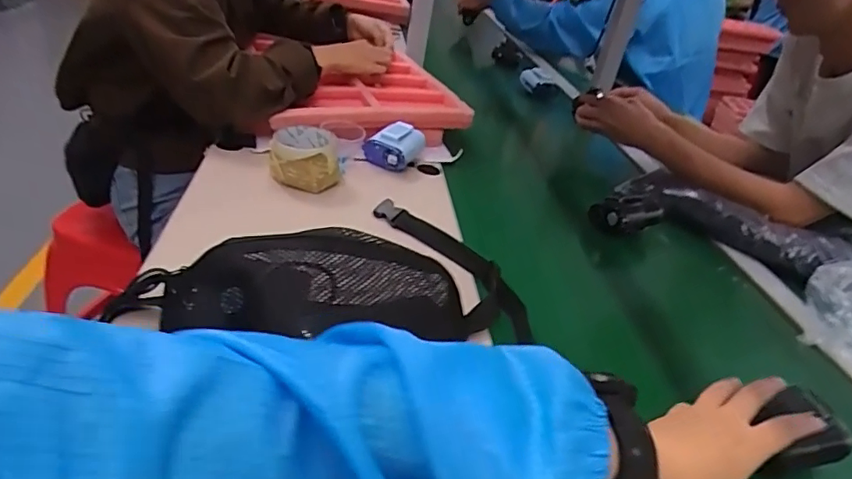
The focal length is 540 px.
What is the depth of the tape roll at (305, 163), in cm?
72.2
